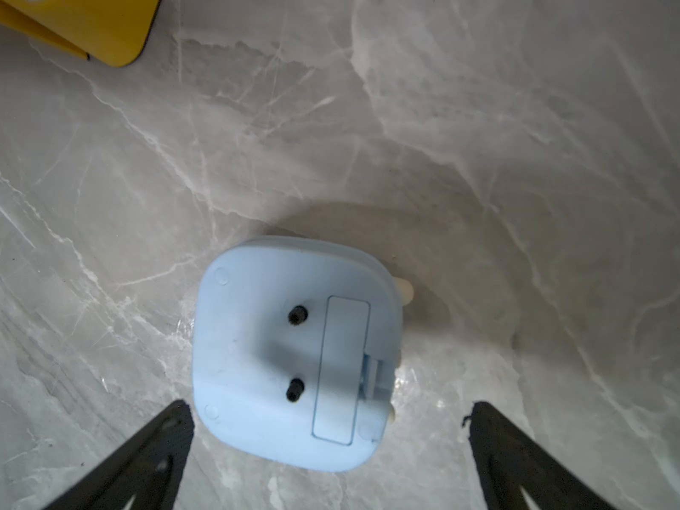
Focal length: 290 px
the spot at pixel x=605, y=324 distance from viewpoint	14 centimeters
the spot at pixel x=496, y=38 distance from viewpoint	13 centimeters
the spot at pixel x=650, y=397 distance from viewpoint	14 centimeters
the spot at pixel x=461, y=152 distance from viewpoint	14 centimeters
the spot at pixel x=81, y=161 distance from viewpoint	16 centimeters
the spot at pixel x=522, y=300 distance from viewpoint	14 centimeters
